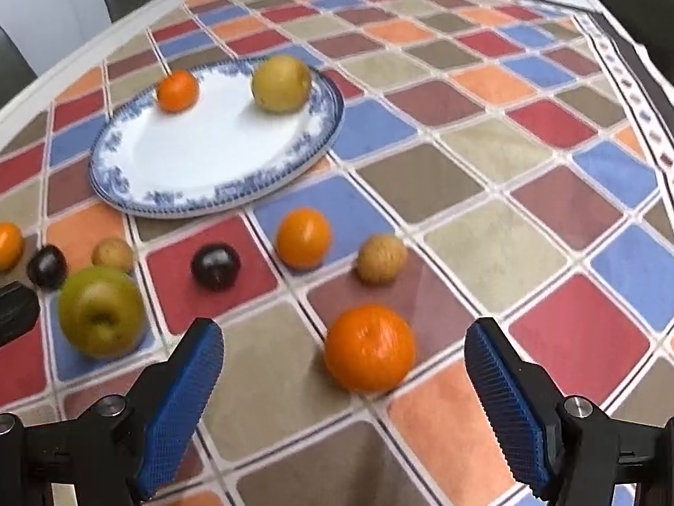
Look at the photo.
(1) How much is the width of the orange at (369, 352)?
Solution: Roughly 38 mm.
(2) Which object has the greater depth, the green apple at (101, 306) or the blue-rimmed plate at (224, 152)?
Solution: The blue-rimmed plate.
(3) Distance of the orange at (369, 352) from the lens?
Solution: Roughly 160 mm.
